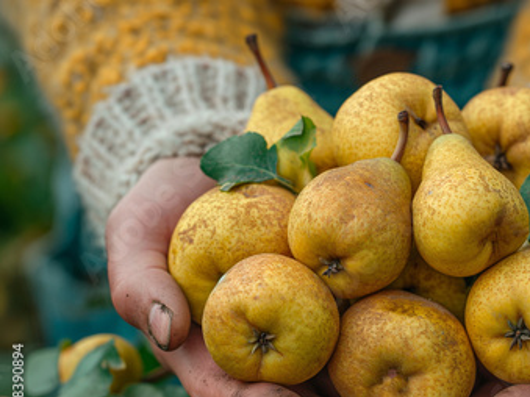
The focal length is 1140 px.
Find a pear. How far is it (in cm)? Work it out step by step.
Position in the image: (465, 208)
Endpoints: (435, 89), (480, 271)
Apparent span = sqrt((480 - 435)^2 + (271 - 89)^2) = 187 px
True span: about 8.8 cm
Distance = focal length * true span / apparent span = 1140 * 8.8 / 187 = 53.6 cm
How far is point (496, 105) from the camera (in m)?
0.60
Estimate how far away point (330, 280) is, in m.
0.55
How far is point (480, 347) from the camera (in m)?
0.55
